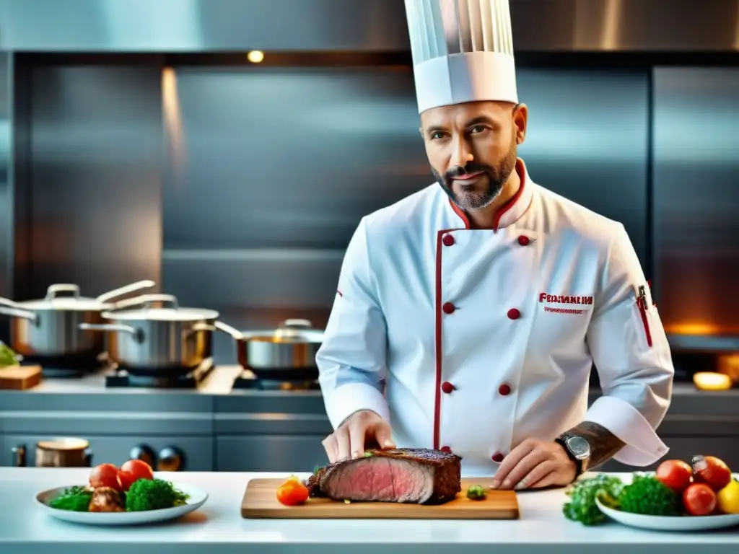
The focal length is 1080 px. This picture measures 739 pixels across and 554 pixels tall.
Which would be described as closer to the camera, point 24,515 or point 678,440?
point 24,515

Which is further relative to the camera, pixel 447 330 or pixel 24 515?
pixel 447 330

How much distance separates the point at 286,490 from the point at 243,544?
0.21 metres

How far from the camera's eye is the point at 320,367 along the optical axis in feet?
8.97

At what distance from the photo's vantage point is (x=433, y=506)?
2059 millimetres

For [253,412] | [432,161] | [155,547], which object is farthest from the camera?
[253,412]

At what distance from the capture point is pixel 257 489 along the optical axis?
2.17 meters

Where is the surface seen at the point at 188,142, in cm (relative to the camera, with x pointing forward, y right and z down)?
(457, -77, -57)

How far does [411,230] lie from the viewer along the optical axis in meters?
2.79

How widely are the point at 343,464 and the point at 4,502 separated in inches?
26.6

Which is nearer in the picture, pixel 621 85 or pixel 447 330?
pixel 447 330

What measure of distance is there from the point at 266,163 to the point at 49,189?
946 mm

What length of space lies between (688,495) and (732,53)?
2.72 meters

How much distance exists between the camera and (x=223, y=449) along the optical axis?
393 cm

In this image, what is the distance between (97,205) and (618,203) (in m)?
2.20

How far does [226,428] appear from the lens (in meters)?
3.92

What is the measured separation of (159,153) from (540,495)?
289 centimetres

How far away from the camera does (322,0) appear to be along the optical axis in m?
4.16

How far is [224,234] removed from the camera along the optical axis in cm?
460

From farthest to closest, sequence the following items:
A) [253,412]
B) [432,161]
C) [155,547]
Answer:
1. [253,412]
2. [432,161]
3. [155,547]

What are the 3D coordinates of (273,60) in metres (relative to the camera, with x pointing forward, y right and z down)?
(4.52, -0.40, -0.91)

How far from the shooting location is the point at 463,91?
2.49m

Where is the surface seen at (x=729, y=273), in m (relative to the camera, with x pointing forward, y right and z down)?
(4.27, 1.42, -0.01)
